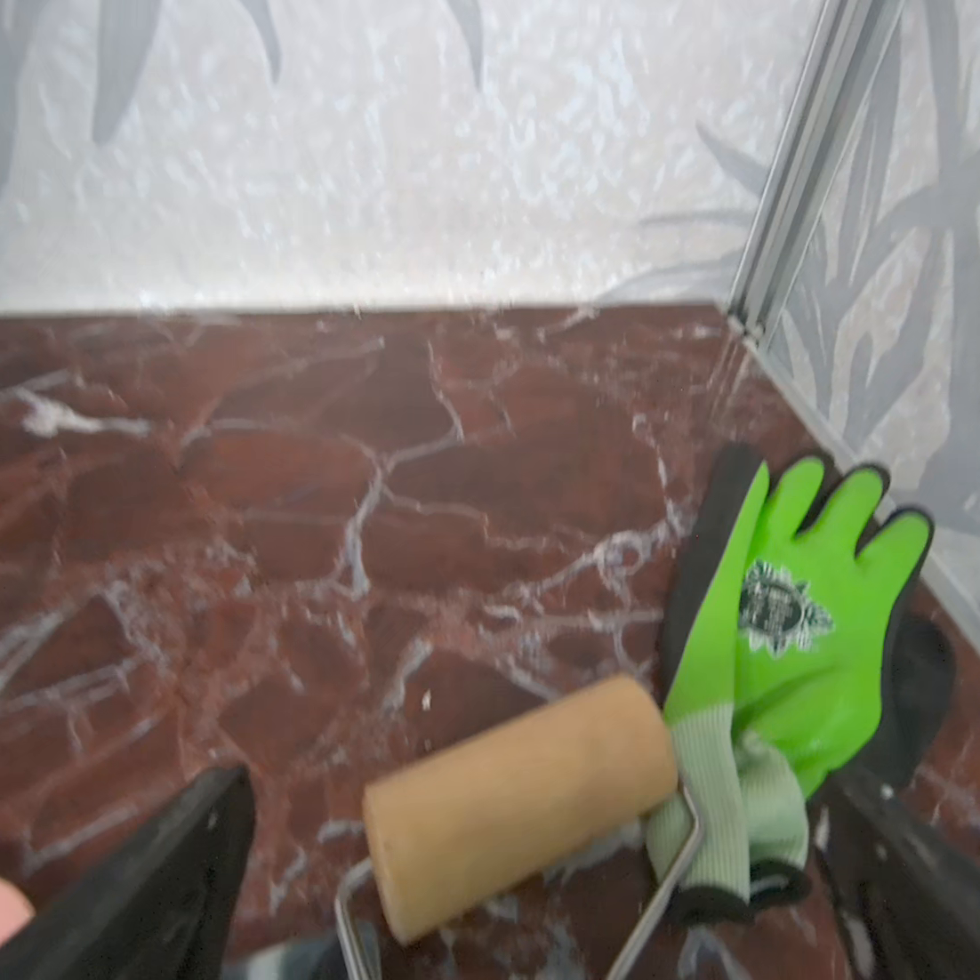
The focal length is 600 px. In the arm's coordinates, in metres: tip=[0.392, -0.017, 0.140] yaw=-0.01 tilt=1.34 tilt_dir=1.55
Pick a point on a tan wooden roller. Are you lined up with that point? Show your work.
Tan wooden roller: pixel (519, 799)
Spot straight below the gripper: below the image
Error right in the image ≈ 0.000 m
Error up in the image ≈ 0.034 m
Image right, in the arm's axes = (cos(yaw), sin(yaw)) = (cos(-0.01), sin(-0.01)) = (1.000, -0.010)
Image up, in the arm's axes = (-sin(yaw), cos(yaw)) = (0.010, 1.000)
Move = error right · image right + error up · image up = 0.000 · (1.000, -0.010) + 0.034 · (0.010, 1.000) = (0.000, 0.034) m
Target = tip + move = (0.392, -0.017) + (0.000, 0.034) = (0.392, 0.017) m
Length of the move = √(0.000² + 0.034²) = 0.034 m
Lined up (within 0.02 m)? 0.034 ≥ 0.02, so no
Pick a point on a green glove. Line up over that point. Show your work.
Green glove: pixel (797, 614)
Spot straight below the gripper: below the image
Error right in the image ≈ 0.118 m
Error up in the image ≈ 0.115 m
Image right, in the arm's axes = (cos(yaw), sin(yaw)) = (cos(-0.01), sin(-0.01)) = (1.000, -0.010)
Image up, in the arm's axes = (-sin(yaw), cos(yaw)) = (0.010, 1.000)
Move = error right · image right + error up · image up = 0.118 · (1.000, -0.010) + 0.115 · (0.010, 1.000) = (0.119, 0.114) m
Target = tip + move = (0.392, -0.017) + (0.119, 0.114) = (0.511, 0.097) m
Length of the move = √(0.119² + 0.114²) = 0.165 m
Lined up before moving (within 0.02 m)? 0.165 ≥ 0.02, so no
